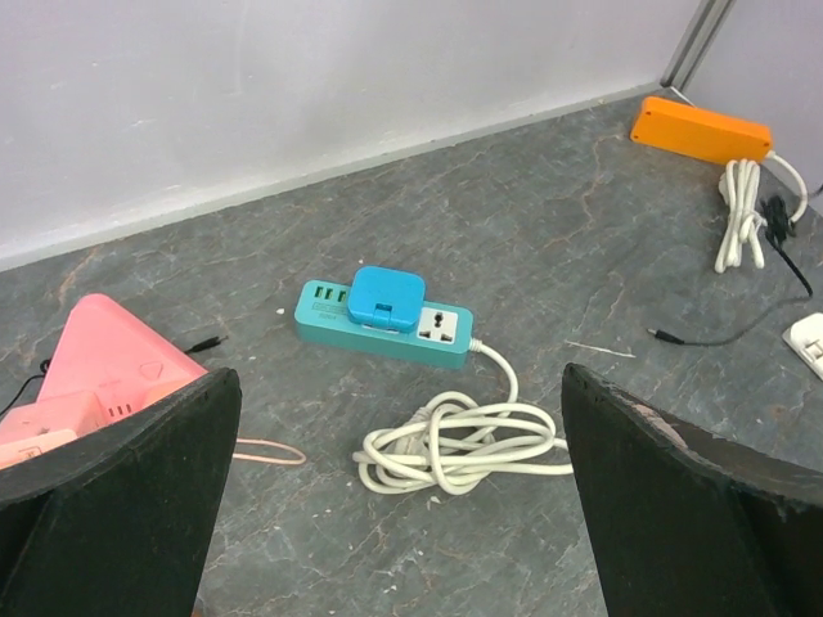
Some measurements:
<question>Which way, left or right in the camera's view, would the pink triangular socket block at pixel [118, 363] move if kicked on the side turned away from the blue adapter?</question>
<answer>right</answer>
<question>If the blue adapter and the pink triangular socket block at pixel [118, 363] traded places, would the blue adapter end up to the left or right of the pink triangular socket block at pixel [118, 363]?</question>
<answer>left</answer>
